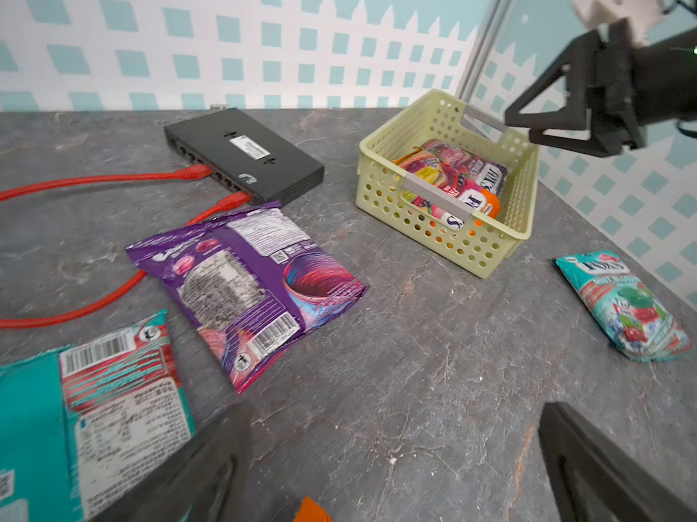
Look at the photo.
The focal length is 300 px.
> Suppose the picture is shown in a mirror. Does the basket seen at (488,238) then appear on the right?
No.
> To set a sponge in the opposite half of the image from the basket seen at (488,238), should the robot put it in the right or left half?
Left.
